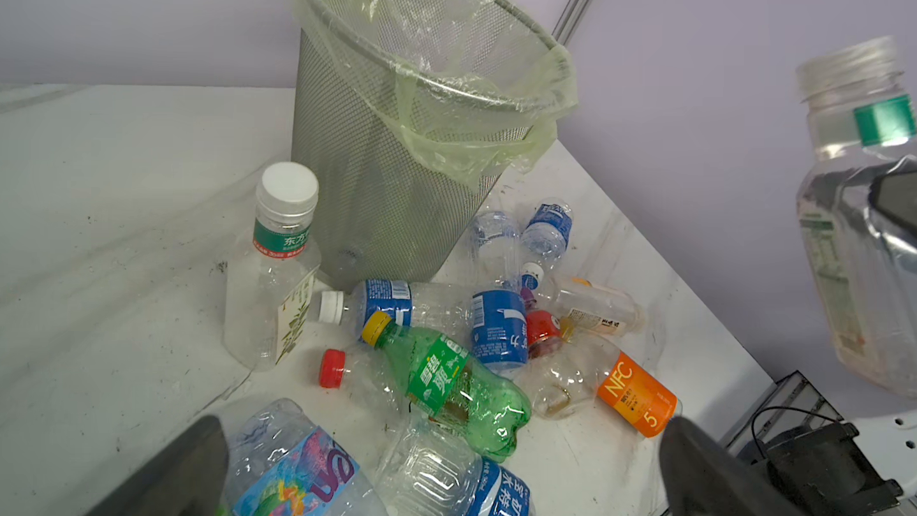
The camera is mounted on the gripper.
Input: Were both items moved onto the same ray from the camera without changing their distances, which would be the occluded one, the green bottle at <473, 401> or the white cap at <868, 61>?
Output: the green bottle
Input: Does the green bottle at <473, 401> fail to be farther from the lens than the white cap at <868, 61>?
Output: no
Input: Would a coin placed midway between the green bottle at <473, 401> and the white cap at <868, 61> be on the right of the white cap at <868, 61> in the photo?
Output: no
Input: To put the white cap at <868, 61> at the image centre by turning the camera, should the camera turn right or left?
Output: right
